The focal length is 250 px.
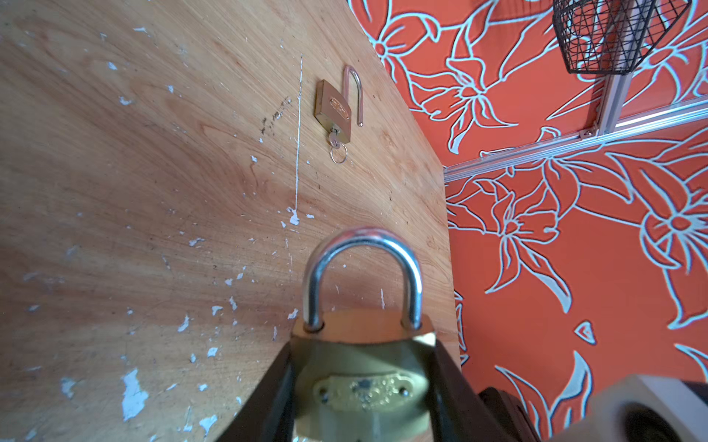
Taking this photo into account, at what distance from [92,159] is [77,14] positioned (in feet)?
0.236

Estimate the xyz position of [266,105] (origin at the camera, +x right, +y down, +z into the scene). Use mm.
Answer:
(-84, -90, 222)

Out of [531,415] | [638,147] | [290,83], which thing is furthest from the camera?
[638,147]

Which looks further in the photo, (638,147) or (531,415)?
(638,147)

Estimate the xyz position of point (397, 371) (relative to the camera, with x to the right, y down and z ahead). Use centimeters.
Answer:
(1.2, 4.6, 7.7)

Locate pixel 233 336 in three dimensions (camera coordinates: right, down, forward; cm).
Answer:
(-8.4, 7.7, 16.4)

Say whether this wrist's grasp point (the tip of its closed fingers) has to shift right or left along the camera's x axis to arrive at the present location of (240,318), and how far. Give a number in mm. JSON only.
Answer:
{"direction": "left", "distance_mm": 81}

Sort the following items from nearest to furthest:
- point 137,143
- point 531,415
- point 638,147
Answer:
point 137,143, point 531,415, point 638,147

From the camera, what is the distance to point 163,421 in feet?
0.419

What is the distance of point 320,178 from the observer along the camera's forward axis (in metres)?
0.269

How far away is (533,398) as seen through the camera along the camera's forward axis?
55.1cm

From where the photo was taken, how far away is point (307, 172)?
0.253m

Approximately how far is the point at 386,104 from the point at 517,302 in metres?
0.555

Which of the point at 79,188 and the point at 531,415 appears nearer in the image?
the point at 79,188

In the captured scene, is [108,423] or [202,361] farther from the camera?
[202,361]

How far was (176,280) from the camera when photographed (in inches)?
5.63

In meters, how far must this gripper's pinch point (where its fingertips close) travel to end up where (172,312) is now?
0.114

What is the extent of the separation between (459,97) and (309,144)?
0.469 metres

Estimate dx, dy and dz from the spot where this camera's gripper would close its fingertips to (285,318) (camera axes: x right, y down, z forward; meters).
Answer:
(-0.059, 0.029, 0.106)

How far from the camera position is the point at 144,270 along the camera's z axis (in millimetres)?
132

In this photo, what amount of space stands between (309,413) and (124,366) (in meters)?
0.106

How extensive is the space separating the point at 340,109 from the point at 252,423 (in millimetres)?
286

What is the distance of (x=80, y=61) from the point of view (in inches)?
4.93

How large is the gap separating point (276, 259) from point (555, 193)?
0.749 m

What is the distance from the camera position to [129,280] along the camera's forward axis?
0.126 m

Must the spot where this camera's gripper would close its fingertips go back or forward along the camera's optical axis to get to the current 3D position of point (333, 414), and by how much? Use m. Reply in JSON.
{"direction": "back", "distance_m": 0.017}

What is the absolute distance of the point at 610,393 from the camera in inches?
4.05
